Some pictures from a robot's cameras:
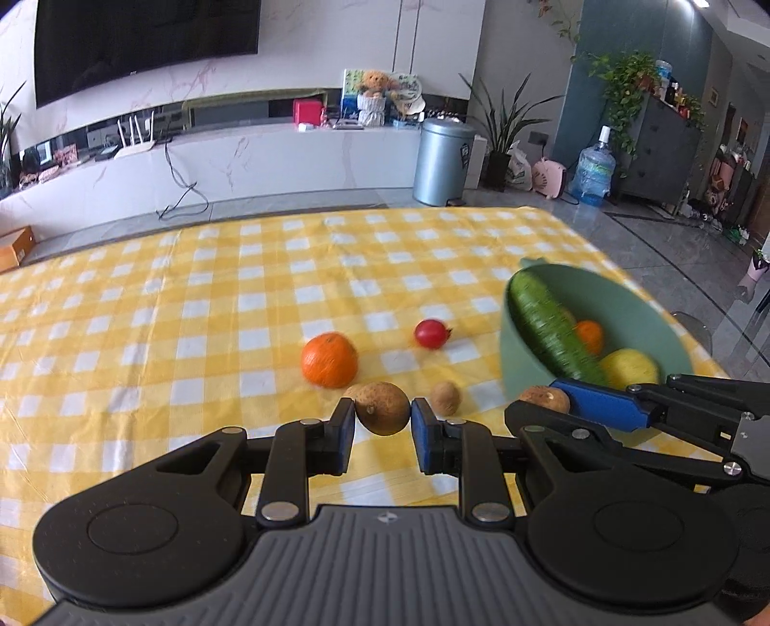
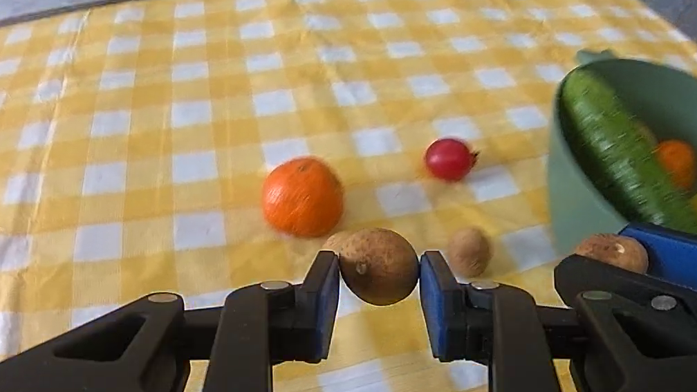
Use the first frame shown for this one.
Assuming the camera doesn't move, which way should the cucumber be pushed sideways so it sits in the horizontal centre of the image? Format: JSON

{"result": "left"}

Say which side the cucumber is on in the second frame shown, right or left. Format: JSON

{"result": "right"}

